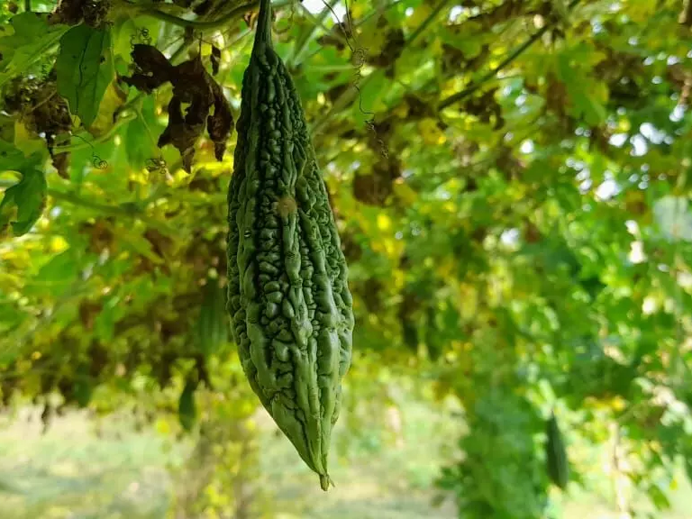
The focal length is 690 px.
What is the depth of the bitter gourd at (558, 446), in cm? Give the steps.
Edge pixels: (553, 412), (558, 487)
Actual size ~ 17.2 cm
Size in pixels = sqrt((558 - 553)**2 + (487 - 412)**2) = 75 px
Distance = focal length * actual size / size in pixels = 690 * 17.2 / 75 = 158.2 cm
